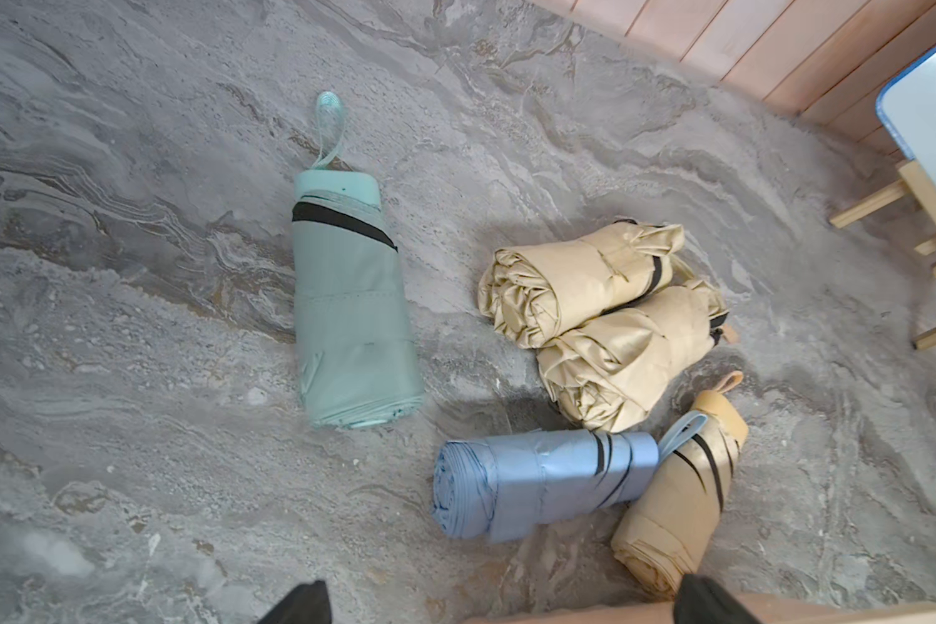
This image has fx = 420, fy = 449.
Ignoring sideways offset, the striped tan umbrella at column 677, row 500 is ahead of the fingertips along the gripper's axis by 15.8 cm.
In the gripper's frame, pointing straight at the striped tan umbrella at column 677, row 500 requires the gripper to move down.
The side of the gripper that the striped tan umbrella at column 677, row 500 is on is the right.
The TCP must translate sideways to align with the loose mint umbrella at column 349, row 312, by 9.0 cm left.
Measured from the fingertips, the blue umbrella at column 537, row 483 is 15.7 cm away.
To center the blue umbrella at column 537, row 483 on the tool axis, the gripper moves 2.1 cm right and 8.8 cm down.
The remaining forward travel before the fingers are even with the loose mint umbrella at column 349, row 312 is 16.9 cm.
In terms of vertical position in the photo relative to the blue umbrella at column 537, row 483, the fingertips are further down.
